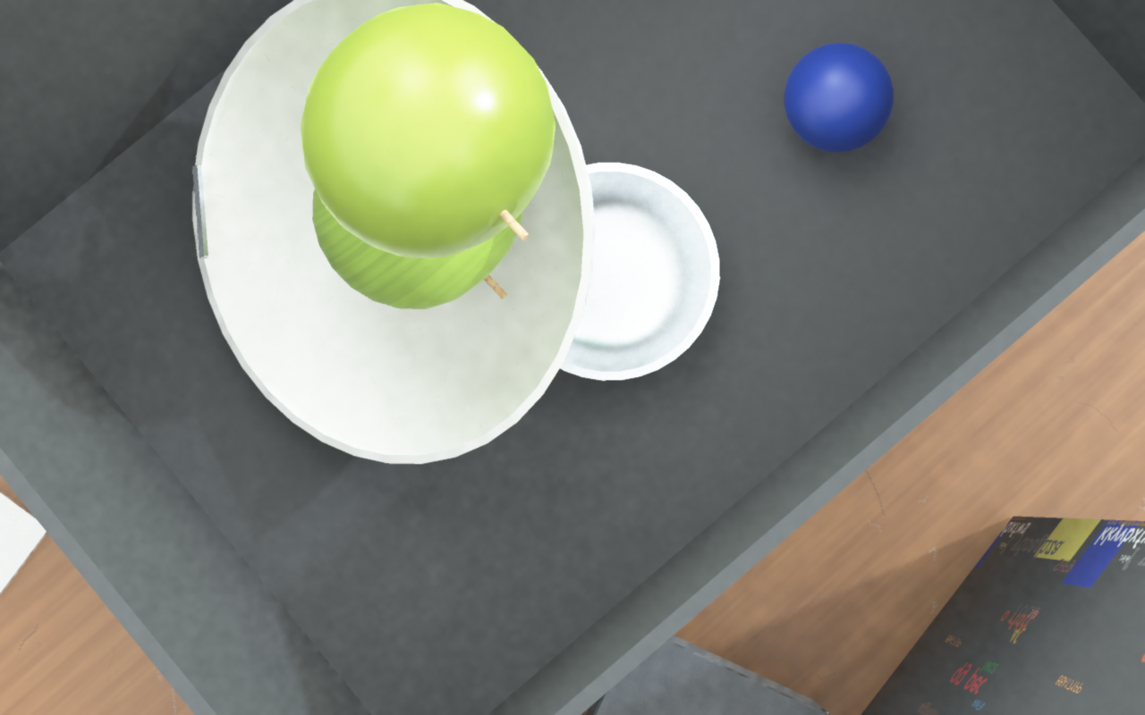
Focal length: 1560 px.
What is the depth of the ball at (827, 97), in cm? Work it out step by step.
Actual size ≈ 3.9 cm
Endpoints: (784, 97), (893, 97)
Apparent size = 893 - 784 = 109 px
Distance = focal length · actual size / apparent size = 1560 · 3.9 / 109 = 55.8 cm
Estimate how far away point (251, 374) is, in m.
0.566
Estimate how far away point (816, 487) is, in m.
0.419
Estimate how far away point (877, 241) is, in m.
0.589
